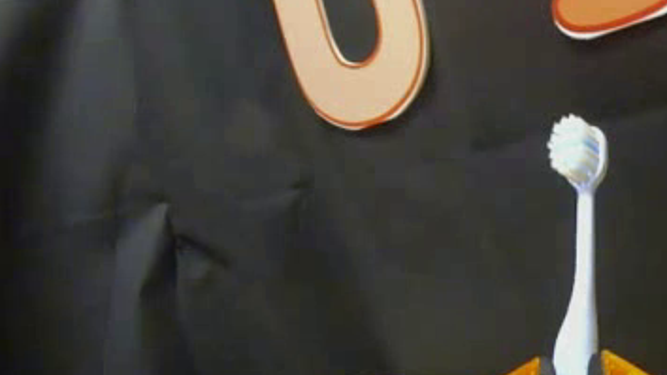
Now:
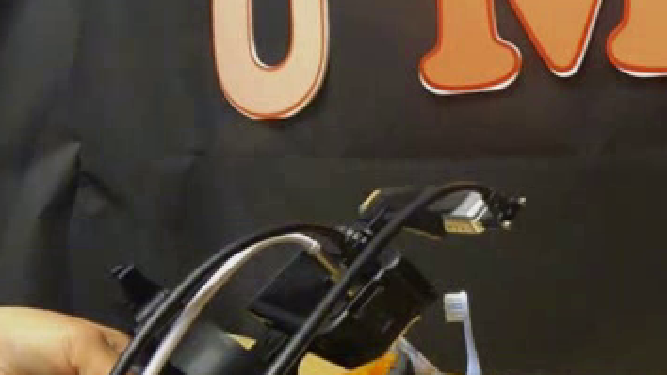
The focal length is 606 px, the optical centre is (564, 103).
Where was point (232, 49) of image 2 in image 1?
[311, 54]
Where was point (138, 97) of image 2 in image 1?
[216, 133]
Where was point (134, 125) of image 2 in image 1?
[219, 166]
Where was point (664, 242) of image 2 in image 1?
out of view
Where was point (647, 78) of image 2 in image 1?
out of view
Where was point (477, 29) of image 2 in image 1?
out of view
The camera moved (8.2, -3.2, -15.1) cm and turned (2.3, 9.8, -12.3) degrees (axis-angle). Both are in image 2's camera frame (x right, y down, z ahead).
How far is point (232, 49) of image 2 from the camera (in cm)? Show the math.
Same point in image 1: (311, 54)
Lens distortion: too large to triangulate
Depth by eye ≈ 77.3 cm
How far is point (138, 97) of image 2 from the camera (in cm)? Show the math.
Same point in image 1: (216, 133)
Lens distortion: too large to triangulate
Depth by eye ≈ 81.8 cm
